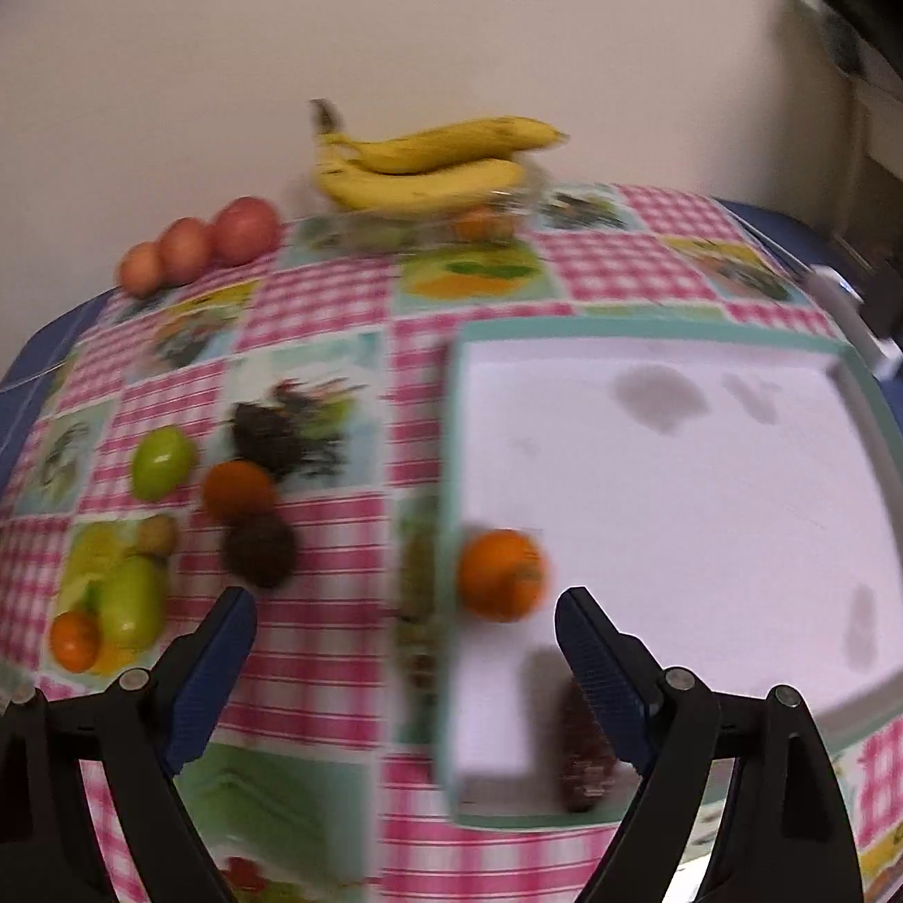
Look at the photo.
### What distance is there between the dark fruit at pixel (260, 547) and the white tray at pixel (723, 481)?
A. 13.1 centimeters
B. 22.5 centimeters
B. 22.5 centimeters

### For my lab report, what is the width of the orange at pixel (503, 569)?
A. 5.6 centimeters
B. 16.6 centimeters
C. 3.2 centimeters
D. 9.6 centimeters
C. 3.2 centimeters

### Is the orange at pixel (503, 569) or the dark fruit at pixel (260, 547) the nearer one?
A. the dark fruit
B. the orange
B. the orange

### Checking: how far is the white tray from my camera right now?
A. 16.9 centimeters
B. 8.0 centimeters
A. 16.9 centimeters

